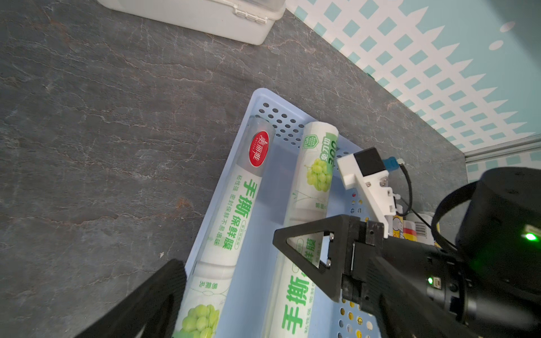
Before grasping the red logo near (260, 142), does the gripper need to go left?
yes

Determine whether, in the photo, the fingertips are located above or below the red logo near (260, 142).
below

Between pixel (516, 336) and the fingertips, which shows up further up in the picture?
the fingertips

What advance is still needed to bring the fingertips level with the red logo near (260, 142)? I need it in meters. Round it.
roughly 0.18 meters

